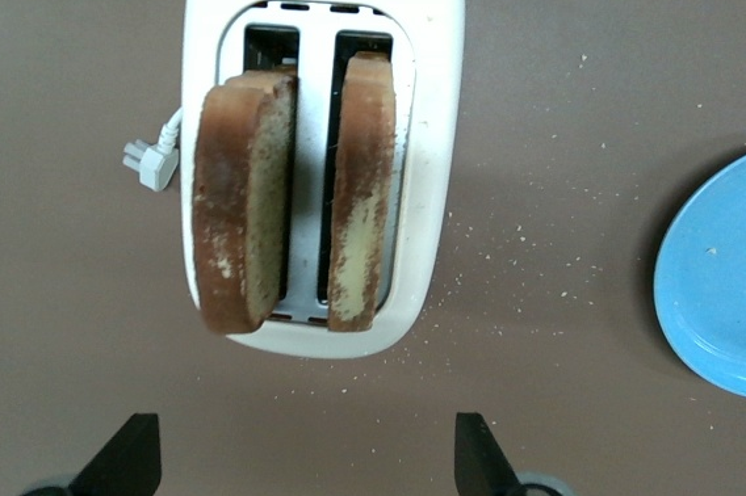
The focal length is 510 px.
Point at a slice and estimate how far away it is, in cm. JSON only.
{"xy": [367, 122], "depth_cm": 16.4}
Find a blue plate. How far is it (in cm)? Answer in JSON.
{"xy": [705, 273], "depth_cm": 37.8}
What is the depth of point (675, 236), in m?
0.365
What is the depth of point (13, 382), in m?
0.480
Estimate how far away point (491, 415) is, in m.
0.435
